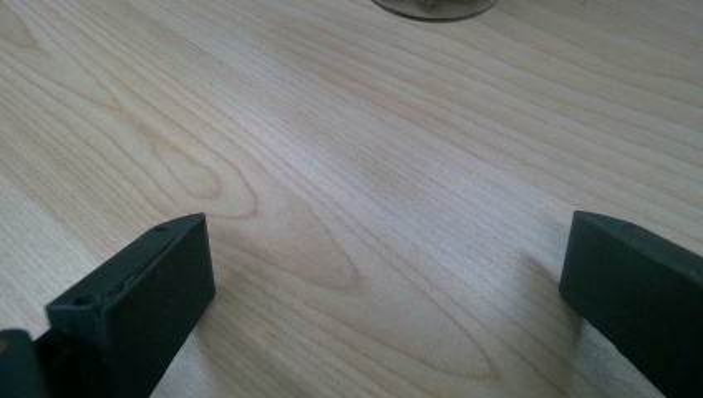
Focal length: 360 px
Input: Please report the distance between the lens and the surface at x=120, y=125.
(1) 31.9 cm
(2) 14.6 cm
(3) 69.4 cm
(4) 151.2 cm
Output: 2
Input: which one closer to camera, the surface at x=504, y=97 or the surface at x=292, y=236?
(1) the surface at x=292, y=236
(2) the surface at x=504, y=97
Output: 1
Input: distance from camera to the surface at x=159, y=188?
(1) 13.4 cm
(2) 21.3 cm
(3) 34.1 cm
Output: 1
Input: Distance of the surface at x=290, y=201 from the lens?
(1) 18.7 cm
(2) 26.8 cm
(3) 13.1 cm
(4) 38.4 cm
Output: 3
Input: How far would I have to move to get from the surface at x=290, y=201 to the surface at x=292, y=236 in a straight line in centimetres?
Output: 1.3 cm
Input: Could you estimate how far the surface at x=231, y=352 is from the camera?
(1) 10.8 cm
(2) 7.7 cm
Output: 1
